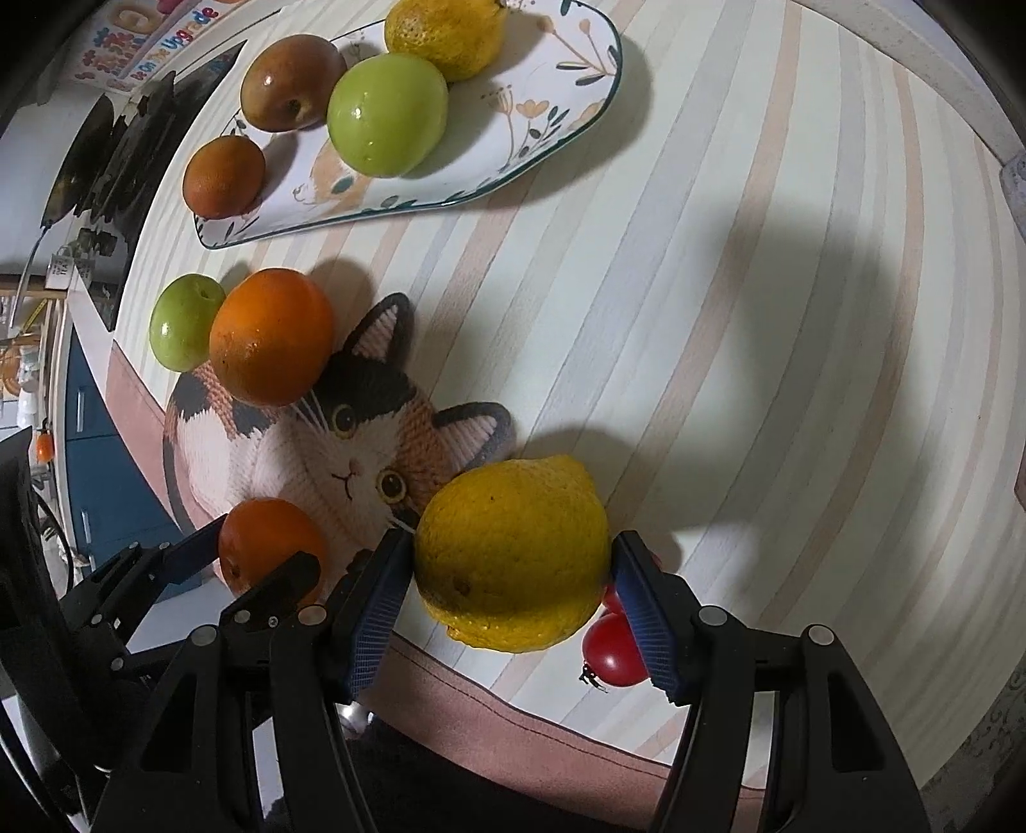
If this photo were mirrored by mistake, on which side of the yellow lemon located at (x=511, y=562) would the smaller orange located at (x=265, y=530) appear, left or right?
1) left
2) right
2) right
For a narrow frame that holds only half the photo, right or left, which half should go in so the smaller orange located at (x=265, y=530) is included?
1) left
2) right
1) left
